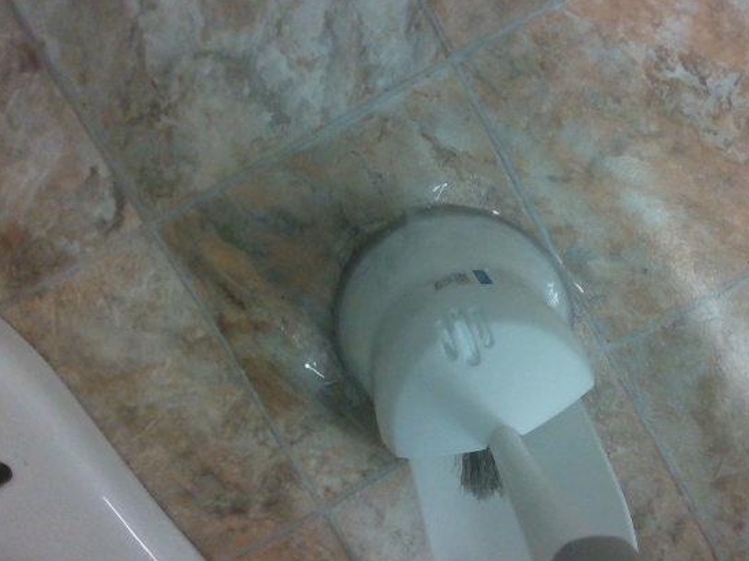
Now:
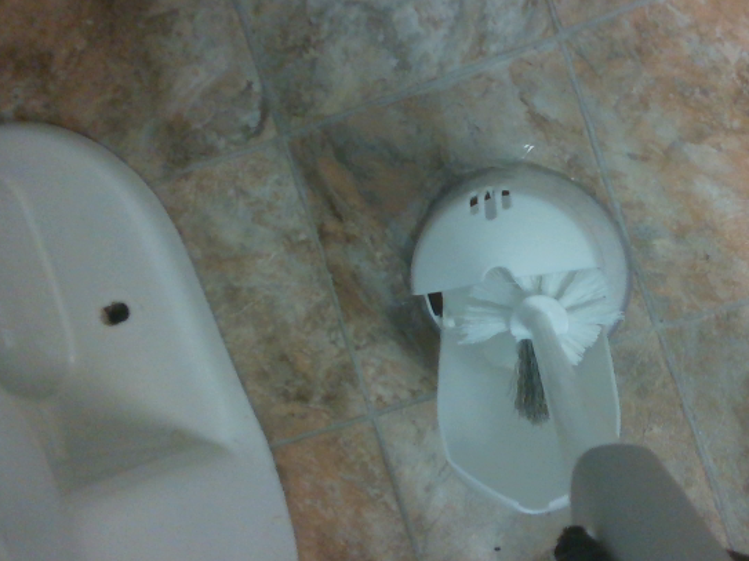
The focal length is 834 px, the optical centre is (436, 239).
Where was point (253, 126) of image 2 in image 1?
[109, 218]
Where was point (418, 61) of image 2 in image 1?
[297, 111]
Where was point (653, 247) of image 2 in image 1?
[588, 269]
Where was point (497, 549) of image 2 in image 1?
out of view
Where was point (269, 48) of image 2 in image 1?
[109, 124]
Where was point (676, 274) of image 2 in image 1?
[617, 293]
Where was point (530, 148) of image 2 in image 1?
[442, 187]
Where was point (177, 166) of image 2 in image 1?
[24, 284]
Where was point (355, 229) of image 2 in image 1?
[262, 314]
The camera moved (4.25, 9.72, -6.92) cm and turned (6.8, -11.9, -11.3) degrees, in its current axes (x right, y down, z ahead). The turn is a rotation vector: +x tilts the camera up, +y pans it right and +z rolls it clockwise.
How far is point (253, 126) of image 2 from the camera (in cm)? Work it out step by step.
Match in image 1: (109, 218)
Lens distortion: small
With the camera's turn undone = (109, 218) rotated by (-6.8, 11.9, 11.3) degrees = (296, 272)
Parallax in y = 272 − 126 = 146 px
Pixels from centre = 272 − 239 = 33 px
Depth = (focal length × move down − pixels from centre × move ahead) / parallax = (834 × 9.72 − 33 × (-6.92)) / 146 = (8106.48 − (-228.36)) / 146 = 8334.84 / 146 = 57.1 cm
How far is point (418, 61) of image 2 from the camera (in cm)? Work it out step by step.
Match in image 1: (297, 111)
Lens distortion: small
With the camera's turn undone = (297, 111) rotated by (-6.8, 11.9, 11.3) degrees = (489, 204)
Parallax in y = 204 − 61 = 143 px
Pixels from centre = 204 − 239 = -35 px
Depth = (focal length × move down − pixels from centre × move ahead) / parallax = (834 × 9.72 − (-35) × (-6.92)) / 143 = (8106.48 − 242.2) / 143 = 7864.28 / 143 = 55.0 cm
